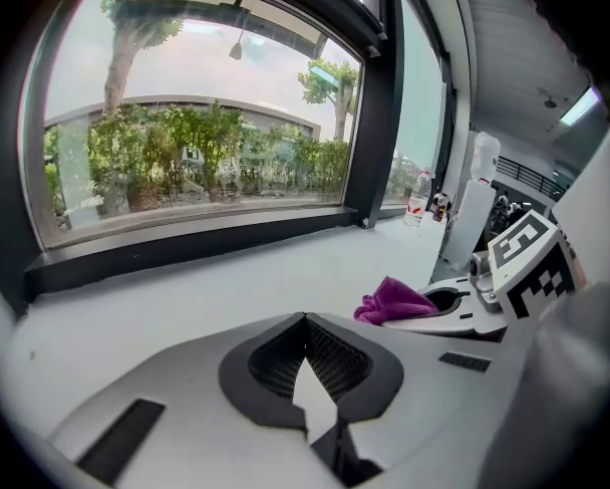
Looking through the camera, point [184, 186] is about 0.251 meters away.
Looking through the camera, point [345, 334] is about 0.072 meters away.
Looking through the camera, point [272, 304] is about 0.200 meters away.
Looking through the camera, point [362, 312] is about 0.169 meters away.
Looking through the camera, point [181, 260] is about 0.223 meters away.
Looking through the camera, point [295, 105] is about 0.311 meters away.
